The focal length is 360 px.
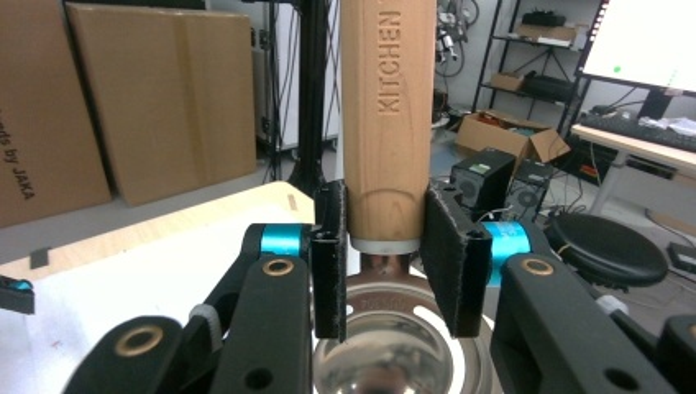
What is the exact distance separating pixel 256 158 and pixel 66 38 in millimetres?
1125

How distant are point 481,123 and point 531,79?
20.86 inches

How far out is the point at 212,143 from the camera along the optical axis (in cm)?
197.4

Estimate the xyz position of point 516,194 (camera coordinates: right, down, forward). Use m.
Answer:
(0.758, -0.008, 1.601)

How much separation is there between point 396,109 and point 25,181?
6.725 ft

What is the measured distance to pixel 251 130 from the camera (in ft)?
6.95

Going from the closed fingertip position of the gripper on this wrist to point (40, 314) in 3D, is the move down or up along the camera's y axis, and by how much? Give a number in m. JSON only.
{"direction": "down", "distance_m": 0.137}

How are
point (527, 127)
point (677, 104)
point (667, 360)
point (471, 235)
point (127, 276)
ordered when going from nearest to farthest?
point (667, 360), point (471, 235), point (127, 276), point (677, 104), point (527, 127)

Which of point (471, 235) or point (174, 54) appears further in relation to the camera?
point (174, 54)

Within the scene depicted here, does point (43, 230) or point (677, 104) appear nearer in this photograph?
point (43, 230)

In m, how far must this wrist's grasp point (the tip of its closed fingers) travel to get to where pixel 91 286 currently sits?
0.52

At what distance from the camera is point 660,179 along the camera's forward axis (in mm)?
1457

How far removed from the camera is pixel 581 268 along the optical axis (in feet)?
3.15

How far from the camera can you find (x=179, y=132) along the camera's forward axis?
183.0 cm

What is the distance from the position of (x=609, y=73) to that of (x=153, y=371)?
1.71 metres

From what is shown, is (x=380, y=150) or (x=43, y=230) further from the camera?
(x=43, y=230)

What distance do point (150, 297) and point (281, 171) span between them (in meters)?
1.83

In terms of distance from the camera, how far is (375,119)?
92 mm

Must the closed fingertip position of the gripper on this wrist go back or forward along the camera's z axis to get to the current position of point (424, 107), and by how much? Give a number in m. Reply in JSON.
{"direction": "back", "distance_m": 0.020}

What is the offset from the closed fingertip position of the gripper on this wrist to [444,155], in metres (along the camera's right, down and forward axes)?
(0.707, -0.313, 2.542)

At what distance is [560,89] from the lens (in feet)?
7.85

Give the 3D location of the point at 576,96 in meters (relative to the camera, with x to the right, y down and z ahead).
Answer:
(1.529, -0.669, 2.362)

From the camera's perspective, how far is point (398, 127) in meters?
0.09

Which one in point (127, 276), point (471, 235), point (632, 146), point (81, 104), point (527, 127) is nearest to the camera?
point (471, 235)

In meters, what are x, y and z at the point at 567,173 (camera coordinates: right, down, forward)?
(1.531, -0.162, 2.475)

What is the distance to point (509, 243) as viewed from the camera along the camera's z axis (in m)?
0.08

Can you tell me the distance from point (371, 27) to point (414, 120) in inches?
0.99
